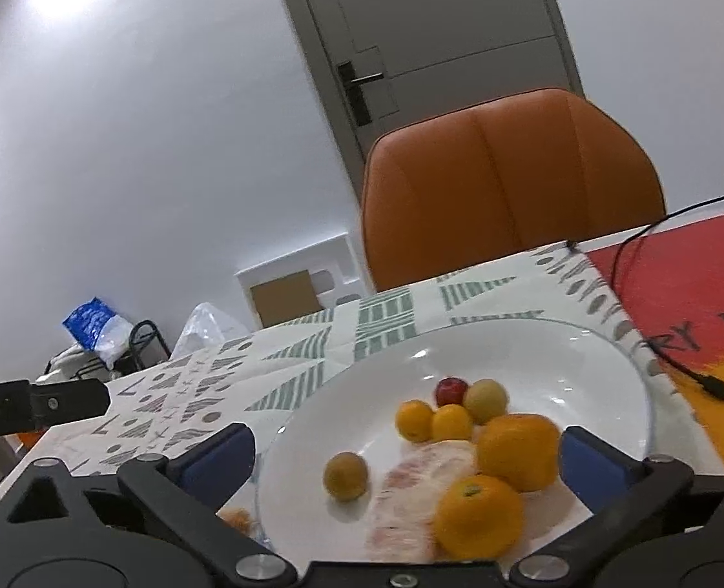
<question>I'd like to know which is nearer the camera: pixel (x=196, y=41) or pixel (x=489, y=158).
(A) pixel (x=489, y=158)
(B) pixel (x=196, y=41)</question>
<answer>(A)</answer>
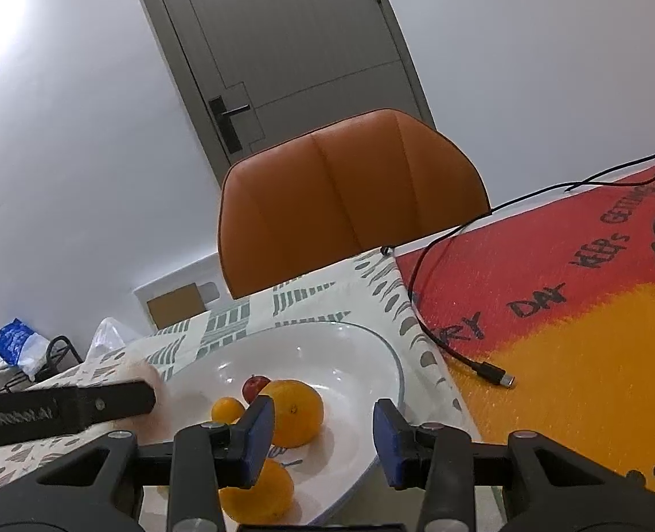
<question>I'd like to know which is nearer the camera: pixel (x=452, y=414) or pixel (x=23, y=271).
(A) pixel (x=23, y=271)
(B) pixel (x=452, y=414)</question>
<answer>(B)</answer>
